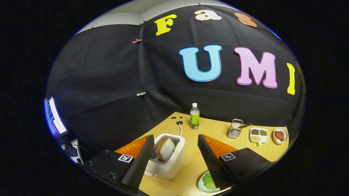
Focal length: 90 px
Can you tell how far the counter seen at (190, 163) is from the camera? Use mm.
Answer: Approximately 329 millimetres.
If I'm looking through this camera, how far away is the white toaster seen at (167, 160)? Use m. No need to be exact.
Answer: Approximately 0.22 metres.
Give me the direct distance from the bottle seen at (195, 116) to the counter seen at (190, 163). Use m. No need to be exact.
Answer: Approximately 0.32 metres.
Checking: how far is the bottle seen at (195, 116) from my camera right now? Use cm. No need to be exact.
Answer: Approximately 55 centimetres.
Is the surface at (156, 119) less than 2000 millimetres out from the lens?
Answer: Yes.
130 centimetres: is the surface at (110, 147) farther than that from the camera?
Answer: No.
